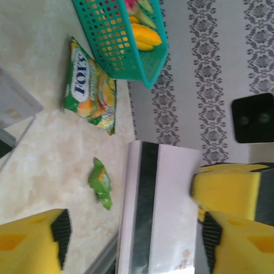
what depth is the green-yellow snack packet near [90, 94] at
(in inches) Reply in plain English.

Its depth is about 15.2 inches.

Say the depth of the surface at [113, 209]. (in inches) Reply in plain English.

Depth: 19.3 inches.

Work out which of the surface at [271, 83] and the surface at [246, 187] is closer to the camera. Reply in plain English.

The surface at [246, 187] is nearer.

What distance is the surface at [219, 132] from the camera at (inches)? Reply in plain English.

That's 24.9 inches.

